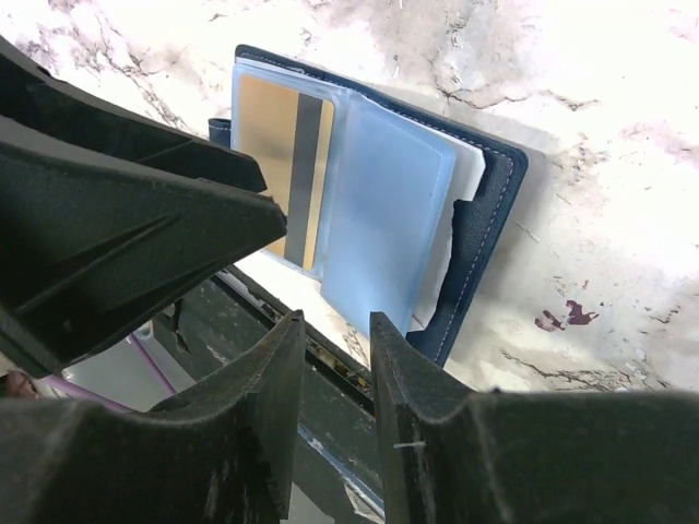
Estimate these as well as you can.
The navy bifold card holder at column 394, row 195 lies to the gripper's right.
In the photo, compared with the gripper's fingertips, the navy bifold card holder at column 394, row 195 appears higher.
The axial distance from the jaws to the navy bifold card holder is 4.3 centimetres.
